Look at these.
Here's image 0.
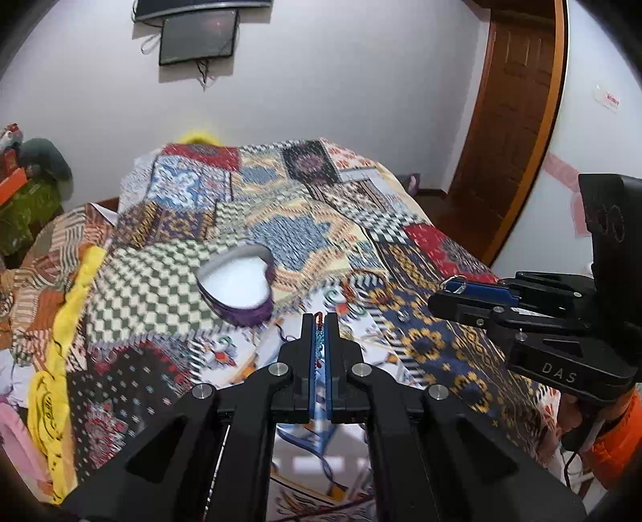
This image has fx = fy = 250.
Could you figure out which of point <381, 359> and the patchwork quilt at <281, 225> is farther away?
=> the patchwork quilt at <281, 225>
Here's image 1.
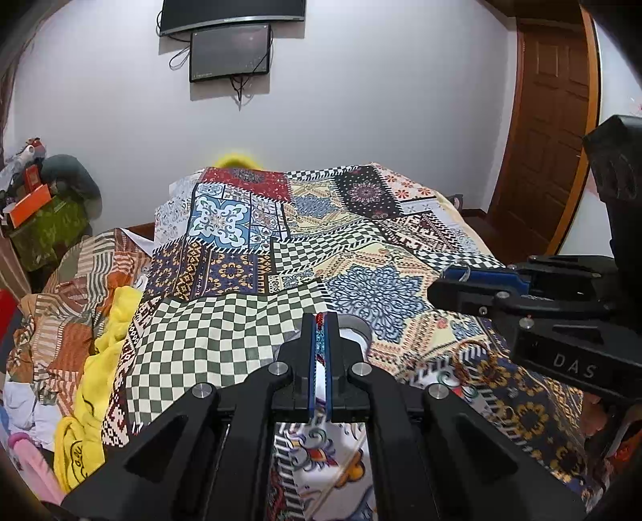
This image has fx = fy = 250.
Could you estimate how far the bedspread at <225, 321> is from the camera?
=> I'd say 277 mm.
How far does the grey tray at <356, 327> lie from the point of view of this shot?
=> I'd estimate 248 mm.
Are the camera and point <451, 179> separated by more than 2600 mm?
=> Nope
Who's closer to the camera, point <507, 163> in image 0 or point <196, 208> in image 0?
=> Closer: point <196, 208> in image 0
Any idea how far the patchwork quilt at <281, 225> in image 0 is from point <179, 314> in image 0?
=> Estimated: 210 mm.
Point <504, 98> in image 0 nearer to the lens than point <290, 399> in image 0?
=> Nope
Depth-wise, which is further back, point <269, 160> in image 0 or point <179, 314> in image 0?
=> The more distant is point <269, 160> in image 0.
